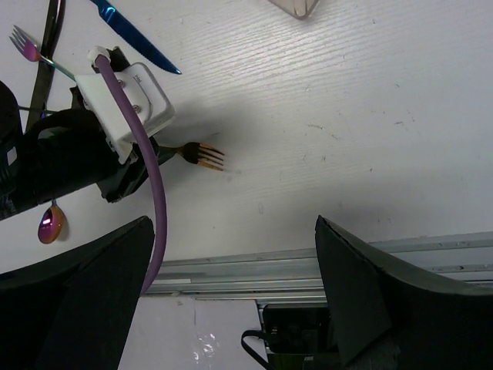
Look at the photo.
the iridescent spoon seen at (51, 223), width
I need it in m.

0.031 m

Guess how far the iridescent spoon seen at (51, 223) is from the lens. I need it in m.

0.427 m

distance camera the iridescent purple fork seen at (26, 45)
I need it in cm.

38.1 cm

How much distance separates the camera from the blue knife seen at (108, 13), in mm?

348 mm

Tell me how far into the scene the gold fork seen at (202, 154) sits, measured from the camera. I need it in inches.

14.4 in

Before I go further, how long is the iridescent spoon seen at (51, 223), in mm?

54 mm

